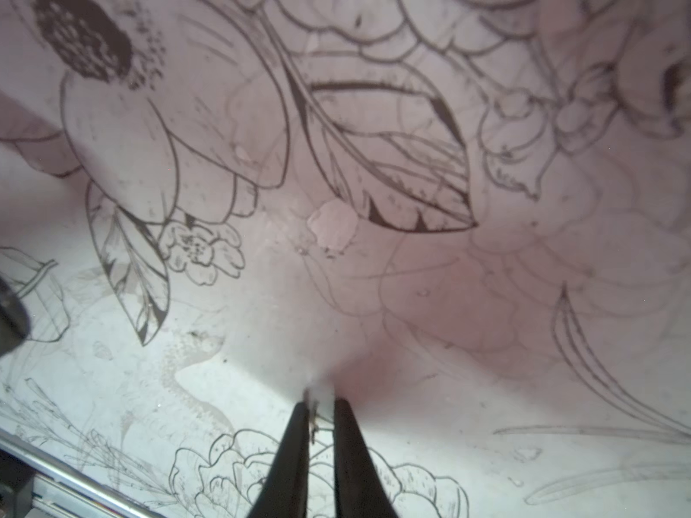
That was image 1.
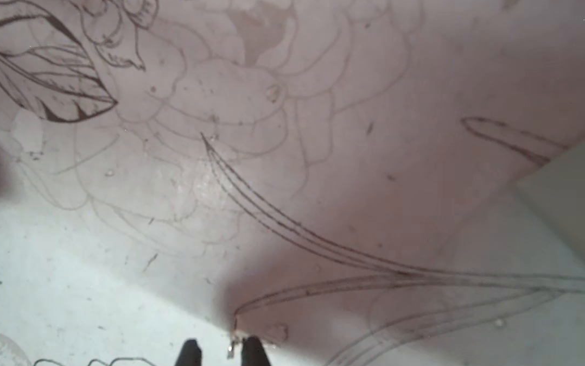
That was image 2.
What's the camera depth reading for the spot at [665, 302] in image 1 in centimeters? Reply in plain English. 7.0cm.
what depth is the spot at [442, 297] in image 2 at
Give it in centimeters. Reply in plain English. Somewhere near 9.7cm.
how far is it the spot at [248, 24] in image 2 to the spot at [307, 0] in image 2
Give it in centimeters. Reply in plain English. My estimate is 1.3cm.
